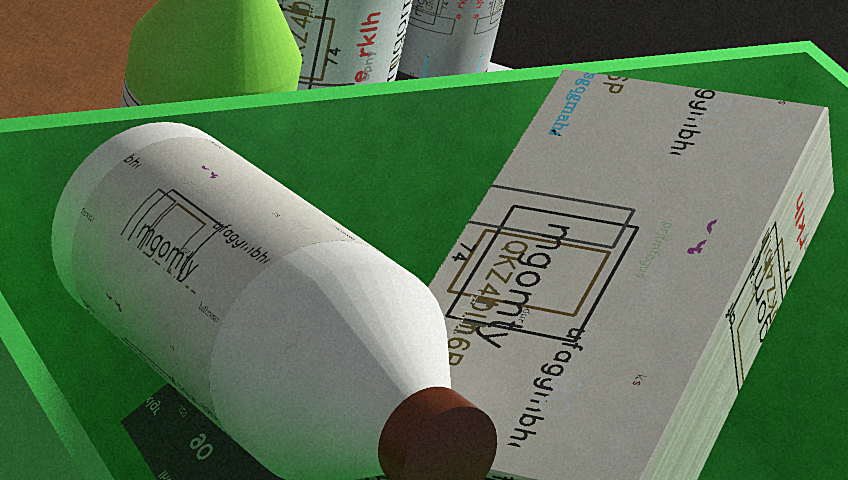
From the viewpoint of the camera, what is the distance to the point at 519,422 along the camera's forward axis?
2.250 feet

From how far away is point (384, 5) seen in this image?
100.9 centimetres

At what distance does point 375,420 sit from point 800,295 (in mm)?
351

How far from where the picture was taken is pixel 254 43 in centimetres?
89.0

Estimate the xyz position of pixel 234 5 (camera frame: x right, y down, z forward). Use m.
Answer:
(-0.073, -0.090, 0.886)

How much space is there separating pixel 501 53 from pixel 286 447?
84.4 centimetres

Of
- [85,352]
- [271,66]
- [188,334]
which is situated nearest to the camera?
[188,334]

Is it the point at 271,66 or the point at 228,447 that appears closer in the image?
the point at 228,447

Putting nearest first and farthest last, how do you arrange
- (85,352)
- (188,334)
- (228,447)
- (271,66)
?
(188,334) < (228,447) < (85,352) < (271,66)

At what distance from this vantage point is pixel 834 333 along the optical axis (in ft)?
3.009

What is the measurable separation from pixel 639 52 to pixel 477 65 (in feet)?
1.145

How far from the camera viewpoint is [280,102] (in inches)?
31.35

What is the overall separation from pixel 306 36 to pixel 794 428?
0.880 ft

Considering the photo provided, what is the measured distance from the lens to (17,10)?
7.984ft

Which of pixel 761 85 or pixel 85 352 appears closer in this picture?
pixel 85 352

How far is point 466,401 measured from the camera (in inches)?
24.36

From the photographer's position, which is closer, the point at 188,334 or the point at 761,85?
the point at 188,334

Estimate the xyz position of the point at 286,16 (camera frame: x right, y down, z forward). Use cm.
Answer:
(-6.0, -9.7, 100.1)

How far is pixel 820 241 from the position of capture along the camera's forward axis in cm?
91.8

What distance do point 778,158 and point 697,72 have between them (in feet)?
0.455

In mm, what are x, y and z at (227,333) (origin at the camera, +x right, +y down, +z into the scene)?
(-55, 26, 647)

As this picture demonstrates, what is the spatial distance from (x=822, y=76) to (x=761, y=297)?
0.192m

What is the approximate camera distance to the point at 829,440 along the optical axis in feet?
3.043
